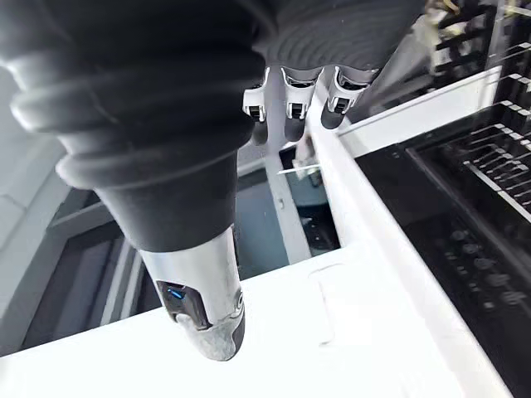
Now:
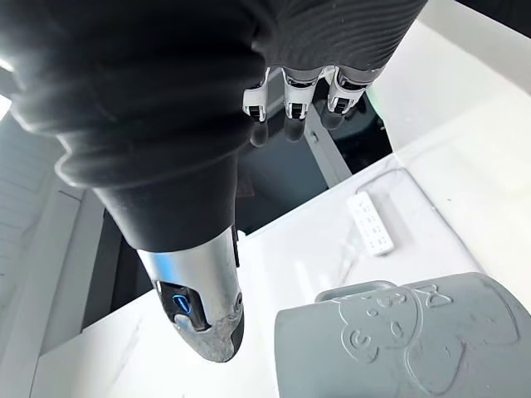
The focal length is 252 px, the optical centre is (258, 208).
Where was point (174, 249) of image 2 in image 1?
on the gripper
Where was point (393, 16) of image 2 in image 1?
on the gripper
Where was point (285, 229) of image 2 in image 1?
hidden
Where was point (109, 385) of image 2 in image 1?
out of view
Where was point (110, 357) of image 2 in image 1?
out of view
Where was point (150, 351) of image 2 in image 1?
out of view
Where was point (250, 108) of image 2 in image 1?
on the gripper
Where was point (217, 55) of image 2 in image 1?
on the gripper
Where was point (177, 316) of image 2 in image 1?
on the gripper
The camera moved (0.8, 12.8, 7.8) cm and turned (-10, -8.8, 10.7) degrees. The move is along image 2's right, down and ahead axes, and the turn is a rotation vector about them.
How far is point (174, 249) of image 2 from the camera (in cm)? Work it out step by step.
Match in image 1: it moves with the camera, so can't triangulate
Depth: about 6.0 cm
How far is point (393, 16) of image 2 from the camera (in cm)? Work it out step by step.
Match in image 1: it moves with the camera, so can't triangulate
Depth: about 6.9 cm
